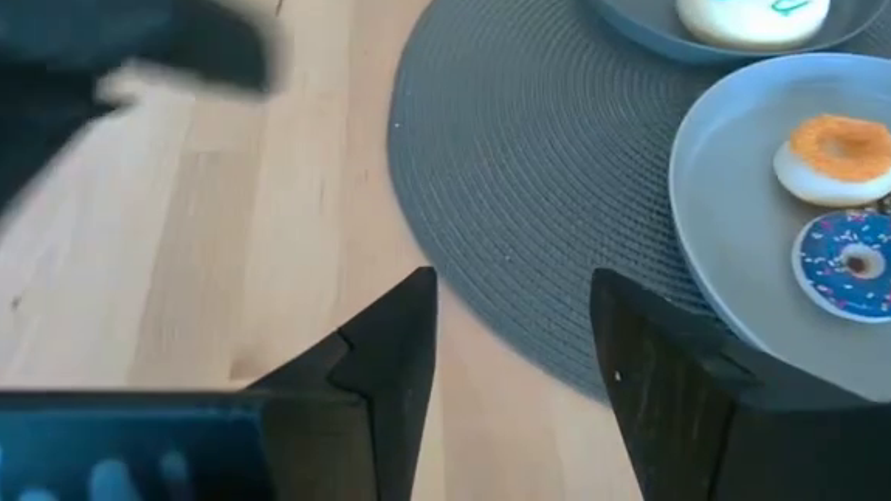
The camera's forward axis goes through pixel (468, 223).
Q: Using the camera's axis convention (x right, y down, z forward), give the vector in inches that goes from the gripper's fingertips to the small sprinkled donut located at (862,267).
A: (6.1, 0.1, 3.9)
